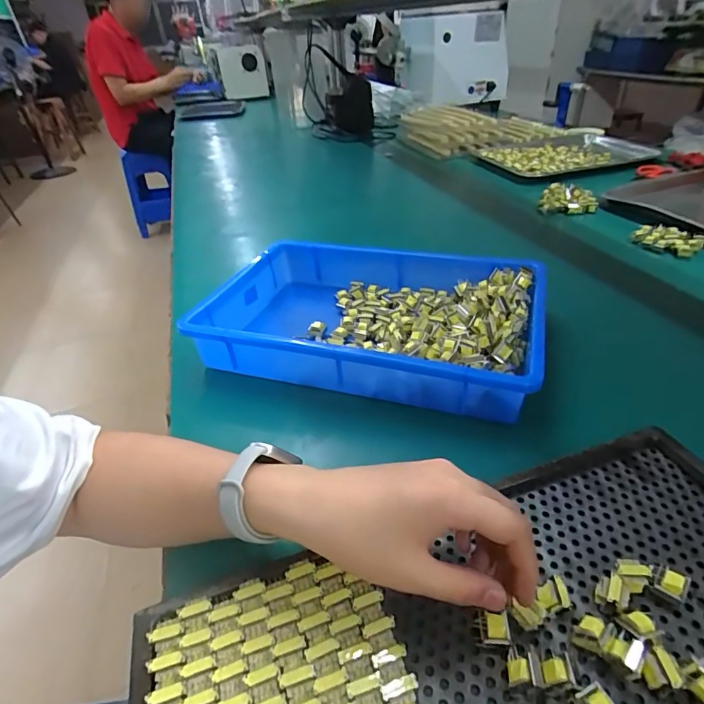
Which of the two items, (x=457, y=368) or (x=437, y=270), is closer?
(x=457, y=368)

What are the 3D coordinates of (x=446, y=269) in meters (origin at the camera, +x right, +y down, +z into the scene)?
(0.121, -0.105, 0.563)

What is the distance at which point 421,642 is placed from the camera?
26.4cm

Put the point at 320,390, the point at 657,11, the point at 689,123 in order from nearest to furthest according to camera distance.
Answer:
the point at 320,390 → the point at 657,11 → the point at 689,123

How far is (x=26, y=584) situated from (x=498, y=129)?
5.111ft

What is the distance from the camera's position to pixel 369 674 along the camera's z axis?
0.792 feet

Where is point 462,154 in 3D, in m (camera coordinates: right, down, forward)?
(0.291, -0.516, 1.163)

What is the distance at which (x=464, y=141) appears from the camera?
3.800ft

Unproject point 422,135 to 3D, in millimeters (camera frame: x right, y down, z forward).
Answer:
(205, -624, 1287)

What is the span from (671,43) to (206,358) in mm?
2477

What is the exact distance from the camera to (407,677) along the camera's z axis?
0.780 feet

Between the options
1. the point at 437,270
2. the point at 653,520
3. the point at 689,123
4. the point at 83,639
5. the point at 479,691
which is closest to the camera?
the point at 479,691

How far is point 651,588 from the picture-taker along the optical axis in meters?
0.270

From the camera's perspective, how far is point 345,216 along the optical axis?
165.4 cm

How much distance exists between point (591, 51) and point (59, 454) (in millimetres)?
2865

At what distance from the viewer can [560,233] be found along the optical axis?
779mm

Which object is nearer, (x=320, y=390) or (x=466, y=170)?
(x=320, y=390)

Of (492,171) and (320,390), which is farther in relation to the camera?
(492,171)

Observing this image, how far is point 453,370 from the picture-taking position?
0.379m

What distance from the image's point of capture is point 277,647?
0.256 metres

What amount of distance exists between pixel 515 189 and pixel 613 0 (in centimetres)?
160.2

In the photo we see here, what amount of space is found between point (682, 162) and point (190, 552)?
1172 mm
